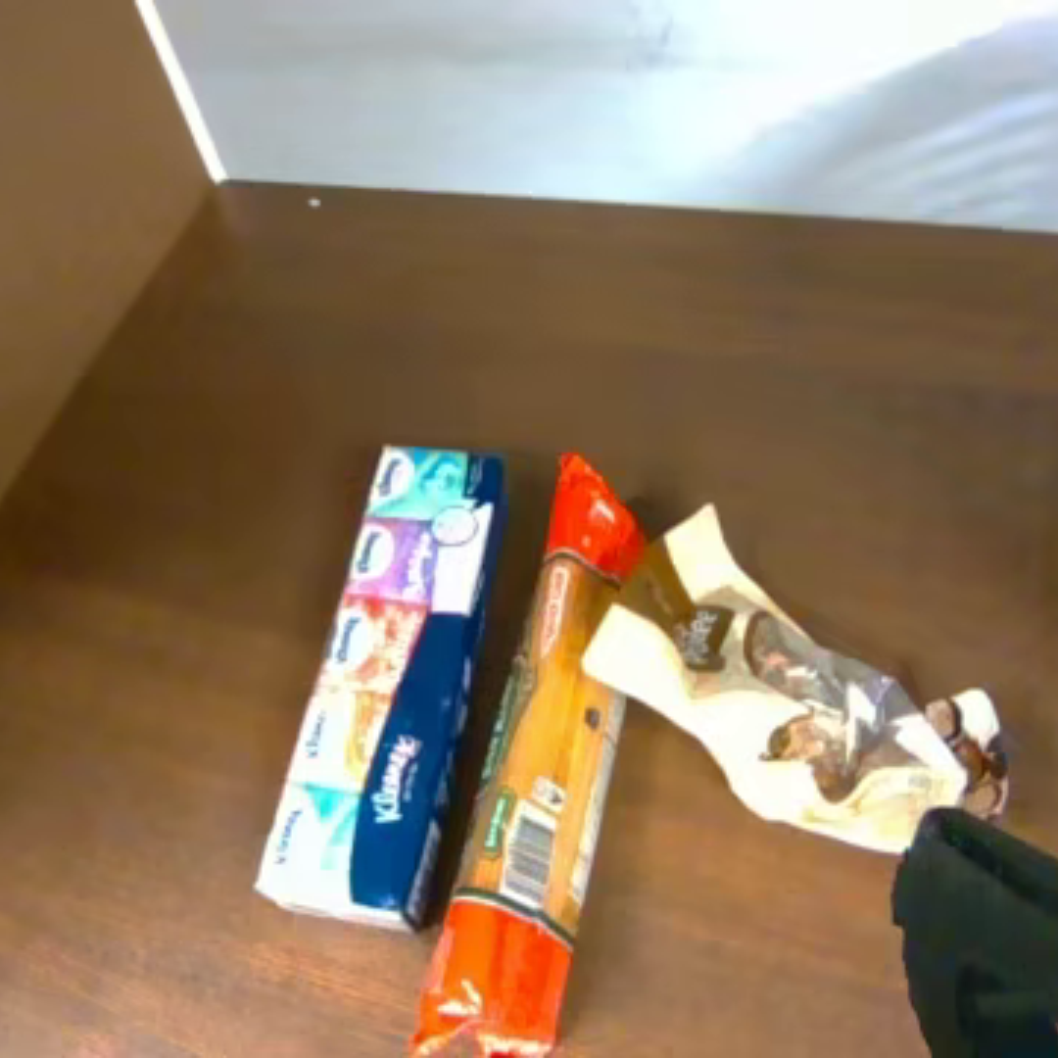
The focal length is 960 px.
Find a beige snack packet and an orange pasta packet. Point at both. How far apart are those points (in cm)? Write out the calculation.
Beige snack packet: at (844, 759), depth ≈ 45.5 cm
Orange pasta packet: at (501, 965), depth ≈ 40.5 cm
Gap in the image plane ≈ 18.4 cm
Depth gap = 45.5 - 40.5 = 5.0 cm
Total distance = sqrt(gap in the image plane^2 + depth gap^2) = sqrt(18.4^2 + 5.0^2) = 19.1 cm
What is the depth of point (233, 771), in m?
0.54
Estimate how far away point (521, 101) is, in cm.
71.4
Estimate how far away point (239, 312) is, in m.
0.77
